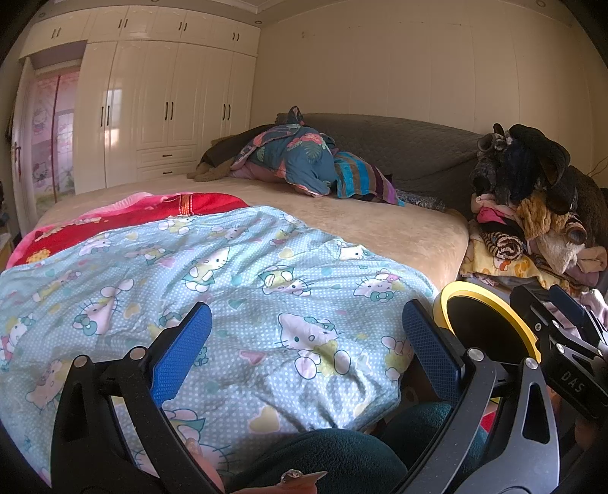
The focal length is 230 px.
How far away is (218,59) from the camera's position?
2206 millimetres

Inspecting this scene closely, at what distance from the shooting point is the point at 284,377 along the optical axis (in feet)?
0.73

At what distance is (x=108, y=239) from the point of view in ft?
1.42

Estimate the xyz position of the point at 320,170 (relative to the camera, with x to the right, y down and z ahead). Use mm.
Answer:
(86, -382, 1204)

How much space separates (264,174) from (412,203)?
99.7 centimetres

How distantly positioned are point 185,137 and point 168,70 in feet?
3.05

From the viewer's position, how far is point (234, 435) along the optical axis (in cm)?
15.4

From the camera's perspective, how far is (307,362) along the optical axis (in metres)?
0.26

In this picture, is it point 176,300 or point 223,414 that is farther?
point 176,300

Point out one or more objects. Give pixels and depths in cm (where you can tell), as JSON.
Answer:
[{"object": "light blue cartoon-cat quilt", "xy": [213, 288], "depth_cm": 39.2}, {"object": "red blanket", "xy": [125, 216], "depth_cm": 63.4}, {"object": "teal sleeve", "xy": [334, 459]}]

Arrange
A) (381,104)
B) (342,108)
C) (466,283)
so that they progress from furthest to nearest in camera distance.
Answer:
1. (342,108)
2. (381,104)
3. (466,283)

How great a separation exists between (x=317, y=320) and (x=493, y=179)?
108.5 cm

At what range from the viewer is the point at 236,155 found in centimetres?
154.2

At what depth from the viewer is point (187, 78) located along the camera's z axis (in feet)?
6.74

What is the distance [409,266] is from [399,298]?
0.624ft

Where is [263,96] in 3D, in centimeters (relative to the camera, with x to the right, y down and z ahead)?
(-54.1, -195.8, 269.1)

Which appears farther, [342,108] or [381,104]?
[342,108]

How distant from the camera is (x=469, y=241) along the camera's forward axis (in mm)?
958
